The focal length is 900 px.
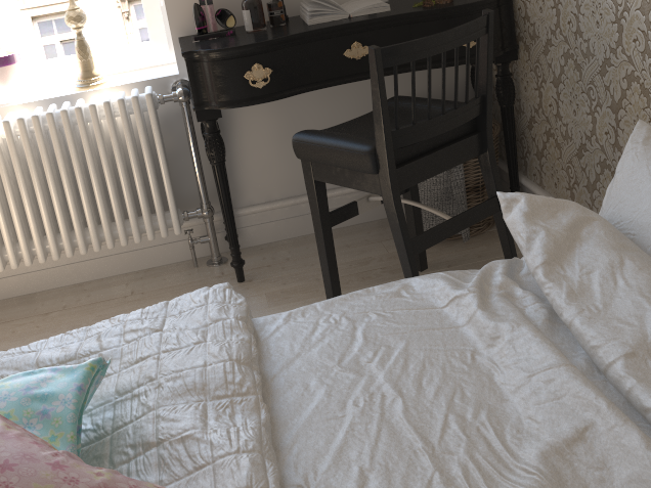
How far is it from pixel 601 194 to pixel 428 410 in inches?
56.8

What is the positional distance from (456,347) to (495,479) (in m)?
0.35

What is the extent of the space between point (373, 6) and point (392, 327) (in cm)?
156

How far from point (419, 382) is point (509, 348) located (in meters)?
0.15

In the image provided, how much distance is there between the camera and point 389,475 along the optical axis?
4.18ft

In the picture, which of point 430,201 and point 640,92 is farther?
point 430,201

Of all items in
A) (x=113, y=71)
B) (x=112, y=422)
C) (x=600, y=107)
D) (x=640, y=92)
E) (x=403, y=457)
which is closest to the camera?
(x=403, y=457)

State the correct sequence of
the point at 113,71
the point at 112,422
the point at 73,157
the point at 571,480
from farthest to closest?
the point at 113,71 > the point at 73,157 > the point at 112,422 > the point at 571,480

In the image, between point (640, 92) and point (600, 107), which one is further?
point (600, 107)

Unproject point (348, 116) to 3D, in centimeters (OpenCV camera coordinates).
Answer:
(9, -47, 332)

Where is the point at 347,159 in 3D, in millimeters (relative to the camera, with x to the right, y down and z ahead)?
(59, -228, 2413)

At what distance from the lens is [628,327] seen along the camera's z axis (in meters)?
1.39

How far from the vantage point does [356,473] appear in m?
1.29

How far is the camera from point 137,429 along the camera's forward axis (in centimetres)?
138

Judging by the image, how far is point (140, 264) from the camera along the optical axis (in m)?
3.36

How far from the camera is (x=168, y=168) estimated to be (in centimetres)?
314

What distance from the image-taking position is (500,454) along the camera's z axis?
1.28m

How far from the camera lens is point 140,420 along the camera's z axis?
4.59ft

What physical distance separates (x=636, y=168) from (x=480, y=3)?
1267 mm

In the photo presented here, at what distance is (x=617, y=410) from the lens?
4.05ft

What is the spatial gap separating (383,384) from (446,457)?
0.73ft

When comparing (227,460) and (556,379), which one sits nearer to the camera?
(227,460)

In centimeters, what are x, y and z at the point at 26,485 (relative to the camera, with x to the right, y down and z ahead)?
(-34, 27, 105)
